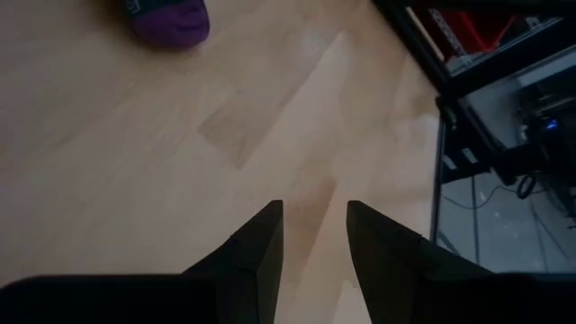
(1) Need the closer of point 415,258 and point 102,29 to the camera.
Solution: Point 415,258 is nearer.
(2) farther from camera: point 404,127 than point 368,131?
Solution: Yes
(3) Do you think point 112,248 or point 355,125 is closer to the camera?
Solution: Point 112,248 is the nearer one.
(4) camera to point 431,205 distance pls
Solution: 395 millimeters or so.
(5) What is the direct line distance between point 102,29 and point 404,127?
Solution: That's roughly 377 millimeters.
